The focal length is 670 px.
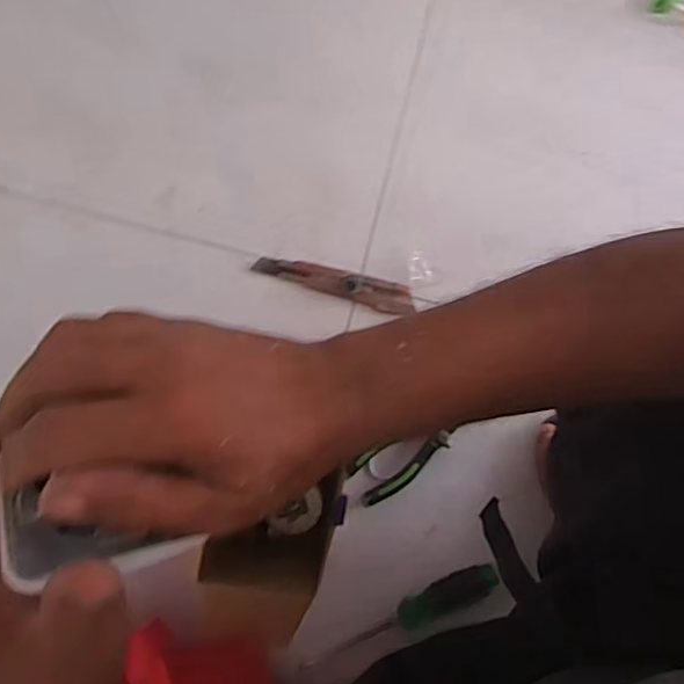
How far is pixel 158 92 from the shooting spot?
72.1 cm

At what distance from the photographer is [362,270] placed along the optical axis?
0.714m

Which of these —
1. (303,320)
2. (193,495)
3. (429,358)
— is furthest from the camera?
(303,320)

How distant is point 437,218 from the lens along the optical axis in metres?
0.727

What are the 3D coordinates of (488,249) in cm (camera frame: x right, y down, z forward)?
(16.3, -10.2, 72.9)

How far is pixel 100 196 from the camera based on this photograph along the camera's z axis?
0.706 metres

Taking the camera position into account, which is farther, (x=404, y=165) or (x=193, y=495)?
(x=404, y=165)

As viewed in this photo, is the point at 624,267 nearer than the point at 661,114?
Yes

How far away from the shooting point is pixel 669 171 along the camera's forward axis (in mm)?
712

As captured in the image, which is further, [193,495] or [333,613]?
[333,613]

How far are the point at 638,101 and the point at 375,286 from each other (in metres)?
0.363

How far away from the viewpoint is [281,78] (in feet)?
2.389

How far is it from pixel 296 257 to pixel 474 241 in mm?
197

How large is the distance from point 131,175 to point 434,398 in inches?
21.00

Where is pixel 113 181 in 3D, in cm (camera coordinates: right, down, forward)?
(-23.5, -16.6, 70.8)

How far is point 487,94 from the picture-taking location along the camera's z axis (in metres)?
0.732

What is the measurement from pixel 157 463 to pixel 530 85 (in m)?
0.650

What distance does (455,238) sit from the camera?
726 millimetres

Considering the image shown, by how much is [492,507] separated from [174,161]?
0.479 m

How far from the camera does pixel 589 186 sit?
0.729 m

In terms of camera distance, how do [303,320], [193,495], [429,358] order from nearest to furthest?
[193,495], [429,358], [303,320]

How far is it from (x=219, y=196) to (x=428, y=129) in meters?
0.240

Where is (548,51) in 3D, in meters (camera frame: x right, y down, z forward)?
(0.231, -0.324, 0.725)
